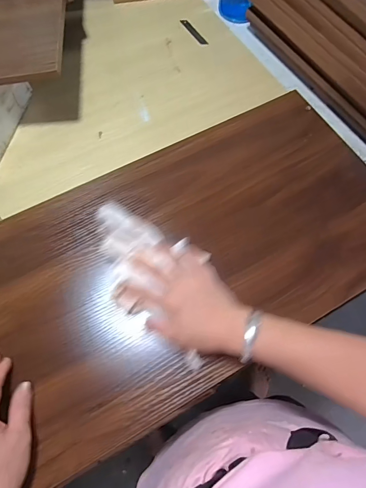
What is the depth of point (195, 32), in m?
0.760
